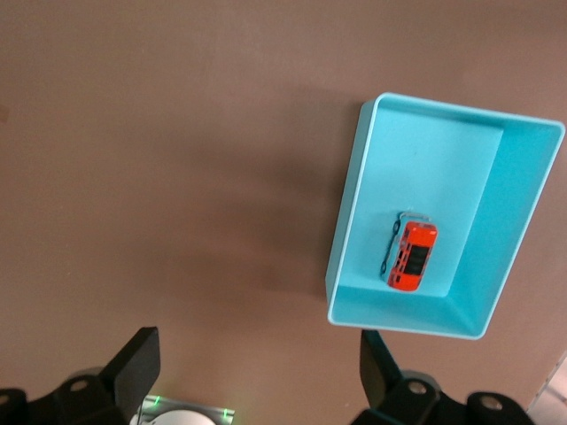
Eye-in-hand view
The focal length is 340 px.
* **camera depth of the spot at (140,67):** 47 cm
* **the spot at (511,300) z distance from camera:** 60 cm
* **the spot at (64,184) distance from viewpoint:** 52 cm
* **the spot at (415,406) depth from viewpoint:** 10 cm
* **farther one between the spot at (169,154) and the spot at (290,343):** the spot at (290,343)
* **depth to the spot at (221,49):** 47 cm
